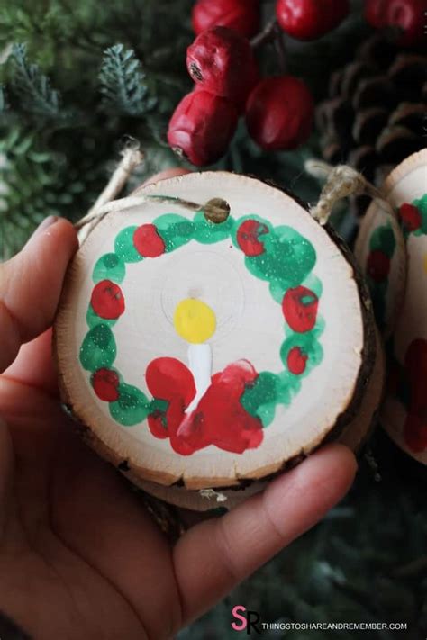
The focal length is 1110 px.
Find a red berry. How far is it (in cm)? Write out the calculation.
Pixel: (202, 127)
Edge pixels: (187, 157), (217, 95)
Size in pixels = √((217 − 187)² + (157 − 95)²) = 69 px
True size ≈ 1.8 cm
Distance = focal length × true size ÷ size in pixels = 1110 × 1.8 ÷ 69 = 29.0 cm
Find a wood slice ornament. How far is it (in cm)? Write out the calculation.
Pixel: (216, 339)
Edge pixels: (135, 193), (292, 464)
Size in pixels = √((292 − 135)² + (464 − 193)²) = 313 px
True size ≈ 7.9 cm
Distance = focal length × true size ÷ size in pixels = 1110 × 7.9 ÷ 313 = 28.0 cm
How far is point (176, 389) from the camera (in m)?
0.280
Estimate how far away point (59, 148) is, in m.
0.323
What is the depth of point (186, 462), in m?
0.275
